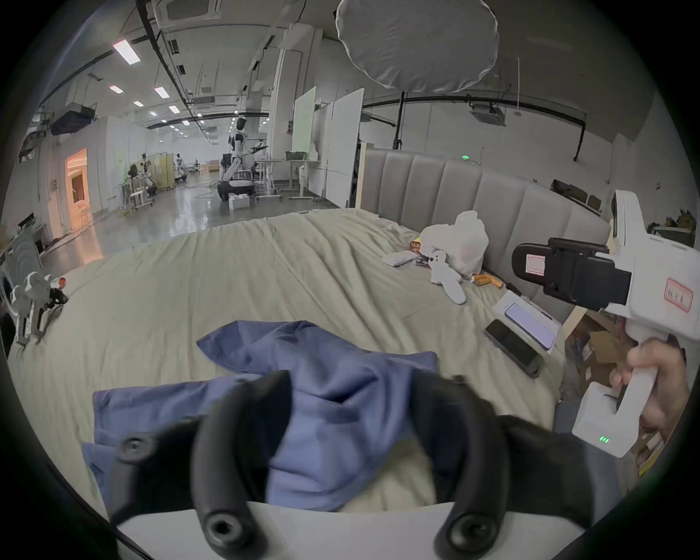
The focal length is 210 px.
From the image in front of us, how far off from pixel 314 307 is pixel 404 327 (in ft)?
0.582

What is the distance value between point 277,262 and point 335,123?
310.9 cm

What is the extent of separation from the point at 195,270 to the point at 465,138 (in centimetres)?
744.3

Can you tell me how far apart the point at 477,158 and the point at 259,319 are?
7104mm

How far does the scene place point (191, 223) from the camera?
227.5 centimetres

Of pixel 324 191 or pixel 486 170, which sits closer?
pixel 486 170

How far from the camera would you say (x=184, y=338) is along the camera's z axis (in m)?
0.279

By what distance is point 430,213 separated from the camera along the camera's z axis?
0.771m

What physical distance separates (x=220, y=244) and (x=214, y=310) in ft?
1.145

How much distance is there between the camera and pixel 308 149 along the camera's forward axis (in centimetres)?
305.8

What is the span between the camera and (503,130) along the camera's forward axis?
3781 mm

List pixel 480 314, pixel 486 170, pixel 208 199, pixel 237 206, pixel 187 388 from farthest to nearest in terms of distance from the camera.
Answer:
pixel 208 199
pixel 237 206
pixel 486 170
pixel 480 314
pixel 187 388

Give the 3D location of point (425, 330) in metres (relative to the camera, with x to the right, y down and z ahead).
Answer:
(0.148, 0.099, 0.382)

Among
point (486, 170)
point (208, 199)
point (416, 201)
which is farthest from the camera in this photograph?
point (208, 199)

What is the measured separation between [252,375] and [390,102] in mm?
8899

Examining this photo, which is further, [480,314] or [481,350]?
[480,314]

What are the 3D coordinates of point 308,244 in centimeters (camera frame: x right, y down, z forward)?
(-13.5, -11.8, 65.3)

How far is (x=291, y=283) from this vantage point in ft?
1.515

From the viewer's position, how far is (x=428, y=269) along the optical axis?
60.6 cm

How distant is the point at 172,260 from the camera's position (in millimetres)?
484

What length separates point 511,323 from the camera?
1.347 ft

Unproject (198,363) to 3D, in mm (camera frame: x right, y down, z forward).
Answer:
(-237, 130, 249)
